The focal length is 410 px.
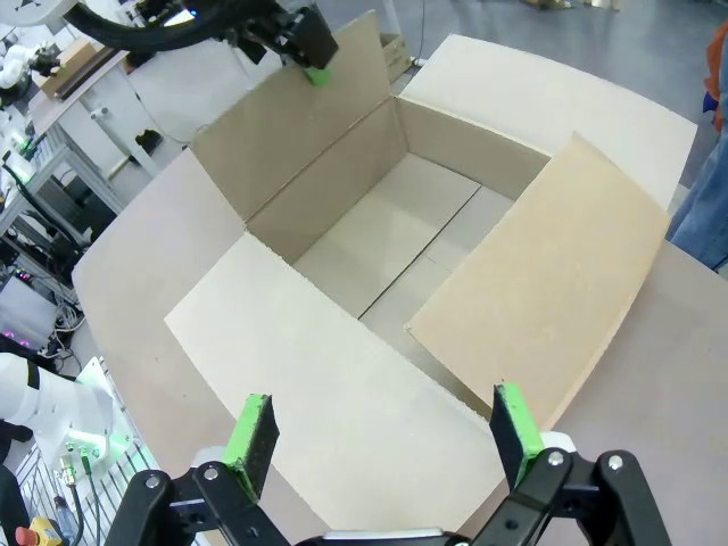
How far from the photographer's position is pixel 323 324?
342 millimetres

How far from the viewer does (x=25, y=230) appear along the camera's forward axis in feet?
5.223

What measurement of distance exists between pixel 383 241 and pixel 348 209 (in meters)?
0.074

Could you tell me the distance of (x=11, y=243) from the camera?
1.400 metres

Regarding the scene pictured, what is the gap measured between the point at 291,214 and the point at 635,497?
17.11 inches

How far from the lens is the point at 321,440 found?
0.294 metres

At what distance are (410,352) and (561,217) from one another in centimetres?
19.8

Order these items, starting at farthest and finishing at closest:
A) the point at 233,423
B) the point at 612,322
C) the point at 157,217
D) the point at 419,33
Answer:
the point at 419,33 > the point at 157,217 > the point at 233,423 > the point at 612,322

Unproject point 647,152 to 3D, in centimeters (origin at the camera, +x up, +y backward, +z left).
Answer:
(12.6, -31.7, -27.4)

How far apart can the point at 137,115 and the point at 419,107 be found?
9.677 feet

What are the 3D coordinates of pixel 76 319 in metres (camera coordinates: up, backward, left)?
(-0.185, -1.769, 1.499)

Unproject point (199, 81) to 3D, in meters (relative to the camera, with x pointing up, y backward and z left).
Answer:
(1.549, -2.712, 1.264)

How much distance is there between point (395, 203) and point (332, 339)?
0.238 m

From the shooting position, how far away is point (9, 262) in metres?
1.400

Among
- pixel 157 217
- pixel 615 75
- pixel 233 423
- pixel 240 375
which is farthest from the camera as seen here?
pixel 615 75

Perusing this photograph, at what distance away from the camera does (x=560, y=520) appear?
0.291 meters

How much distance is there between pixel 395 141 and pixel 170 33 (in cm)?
34.4

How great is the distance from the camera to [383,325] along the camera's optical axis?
1.407ft

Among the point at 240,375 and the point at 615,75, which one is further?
the point at 615,75

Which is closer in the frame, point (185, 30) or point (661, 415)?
point (185, 30)

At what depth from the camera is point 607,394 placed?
1.092 feet

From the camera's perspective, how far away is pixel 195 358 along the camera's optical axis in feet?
1.202
